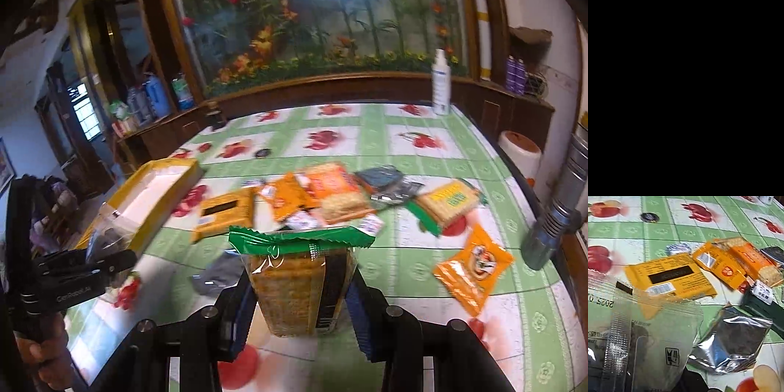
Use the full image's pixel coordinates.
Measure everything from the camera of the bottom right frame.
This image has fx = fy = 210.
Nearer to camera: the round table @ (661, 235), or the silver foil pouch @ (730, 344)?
The silver foil pouch
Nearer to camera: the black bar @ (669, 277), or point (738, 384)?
Point (738, 384)
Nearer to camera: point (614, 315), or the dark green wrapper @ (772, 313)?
Point (614, 315)
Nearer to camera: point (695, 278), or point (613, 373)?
Point (613, 373)
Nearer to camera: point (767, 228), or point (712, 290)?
Point (712, 290)
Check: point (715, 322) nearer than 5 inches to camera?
No
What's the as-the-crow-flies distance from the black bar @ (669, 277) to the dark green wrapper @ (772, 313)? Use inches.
Roughly 5.7 inches
